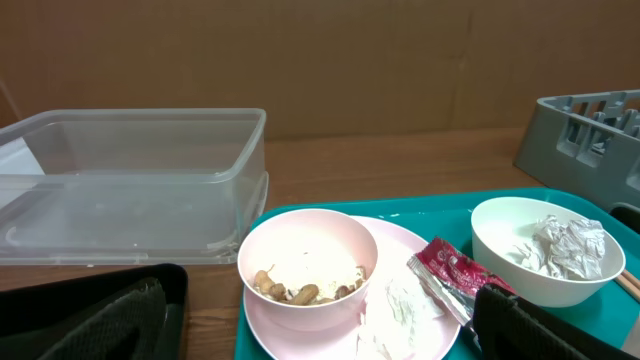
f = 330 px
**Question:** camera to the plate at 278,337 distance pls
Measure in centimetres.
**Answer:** Roughly 25.3 cm

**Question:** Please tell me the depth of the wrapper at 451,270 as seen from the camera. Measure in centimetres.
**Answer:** Roughly 25.6 cm

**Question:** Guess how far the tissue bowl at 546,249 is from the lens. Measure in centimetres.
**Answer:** Roughly 30.6 cm

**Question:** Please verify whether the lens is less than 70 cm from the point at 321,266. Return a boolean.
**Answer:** True

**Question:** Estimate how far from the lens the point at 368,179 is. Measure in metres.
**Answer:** Roughly 0.482 m

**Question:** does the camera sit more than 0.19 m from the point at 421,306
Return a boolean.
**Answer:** True

